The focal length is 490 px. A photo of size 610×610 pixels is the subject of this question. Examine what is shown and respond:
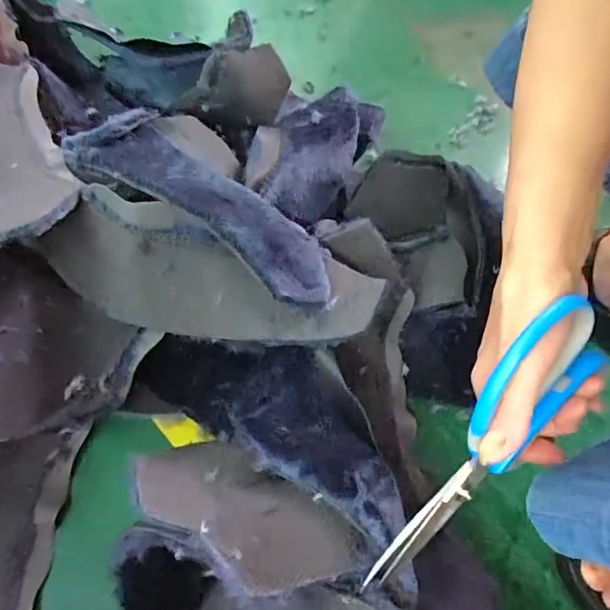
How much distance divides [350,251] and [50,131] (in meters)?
0.341

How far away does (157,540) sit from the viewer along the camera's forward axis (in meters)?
0.341

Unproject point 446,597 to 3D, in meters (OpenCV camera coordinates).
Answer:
(0.121, 0.249, 0.413)

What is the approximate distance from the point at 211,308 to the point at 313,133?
211mm

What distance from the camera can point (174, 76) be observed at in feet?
1.901

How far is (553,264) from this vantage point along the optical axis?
25.2cm

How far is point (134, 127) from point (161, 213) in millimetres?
151

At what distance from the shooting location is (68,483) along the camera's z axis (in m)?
0.428

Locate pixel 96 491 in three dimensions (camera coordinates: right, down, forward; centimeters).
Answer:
(-18.5, 16.6, 43.1)

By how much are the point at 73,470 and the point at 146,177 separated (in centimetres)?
26.7

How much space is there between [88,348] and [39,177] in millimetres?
158

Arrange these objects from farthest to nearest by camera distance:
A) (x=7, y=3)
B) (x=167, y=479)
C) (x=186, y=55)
1. (x=7, y=3)
2. (x=186, y=55)
3. (x=167, y=479)

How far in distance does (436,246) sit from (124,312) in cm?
34.2

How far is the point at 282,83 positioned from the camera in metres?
0.600

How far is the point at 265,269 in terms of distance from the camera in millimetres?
368

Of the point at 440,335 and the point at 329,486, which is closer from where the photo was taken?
the point at 329,486

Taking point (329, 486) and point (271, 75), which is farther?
point (271, 75)

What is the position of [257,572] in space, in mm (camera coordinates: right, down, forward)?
(-25, 141, 256)

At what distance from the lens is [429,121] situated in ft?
2.239

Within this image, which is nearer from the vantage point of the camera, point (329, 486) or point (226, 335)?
point (329, 486)

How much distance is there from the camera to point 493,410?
0.801ft

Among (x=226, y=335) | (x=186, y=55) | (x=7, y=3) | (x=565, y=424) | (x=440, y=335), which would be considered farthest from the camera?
(x=7, y=3)

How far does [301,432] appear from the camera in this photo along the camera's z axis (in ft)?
1.151
